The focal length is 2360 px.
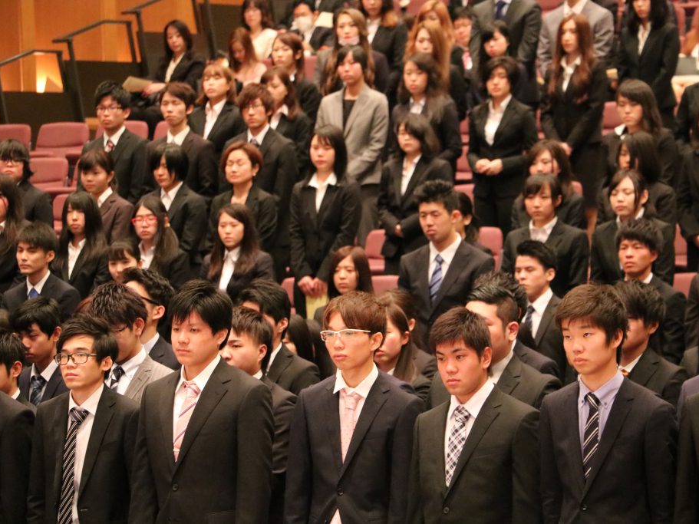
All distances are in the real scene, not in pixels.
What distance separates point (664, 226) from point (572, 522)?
4.82 metres

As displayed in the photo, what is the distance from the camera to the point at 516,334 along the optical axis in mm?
8998

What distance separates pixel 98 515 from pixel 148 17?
47.1 feet

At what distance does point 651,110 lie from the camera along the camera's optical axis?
1363 cm

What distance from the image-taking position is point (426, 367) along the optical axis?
9.64 meters

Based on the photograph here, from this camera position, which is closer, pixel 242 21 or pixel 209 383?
pixel 209 383

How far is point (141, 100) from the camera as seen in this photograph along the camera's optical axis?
18.7 m

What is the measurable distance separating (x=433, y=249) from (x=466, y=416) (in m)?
4.07

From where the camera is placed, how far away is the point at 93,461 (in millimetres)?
8120

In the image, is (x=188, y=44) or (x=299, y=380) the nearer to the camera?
(x=299, y=380)

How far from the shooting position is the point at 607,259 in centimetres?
1180

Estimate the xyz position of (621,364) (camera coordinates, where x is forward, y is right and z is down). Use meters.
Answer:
(9.06, 1.04, 0.39)

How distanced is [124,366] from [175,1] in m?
13.3

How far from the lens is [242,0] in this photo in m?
24.0

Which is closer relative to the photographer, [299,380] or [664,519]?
[664,519]

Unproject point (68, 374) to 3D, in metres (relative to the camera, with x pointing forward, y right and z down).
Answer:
(8.27, -0.98, 0.39)

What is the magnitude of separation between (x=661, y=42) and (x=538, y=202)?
4.15 meters

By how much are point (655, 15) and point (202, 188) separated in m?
3.47

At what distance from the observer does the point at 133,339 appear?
9.21 m

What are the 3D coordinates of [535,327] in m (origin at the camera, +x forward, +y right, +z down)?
(10.67, 0.84, 0.29)

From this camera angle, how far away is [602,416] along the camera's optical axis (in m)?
7.25

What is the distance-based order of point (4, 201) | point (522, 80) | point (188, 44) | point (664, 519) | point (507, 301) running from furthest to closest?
1. point (188, 44)
2. point (522, 80)
3. point (4, 201)
4. point (507, 301)
5. point (664, 519)

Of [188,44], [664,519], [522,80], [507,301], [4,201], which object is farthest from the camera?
[188,44]
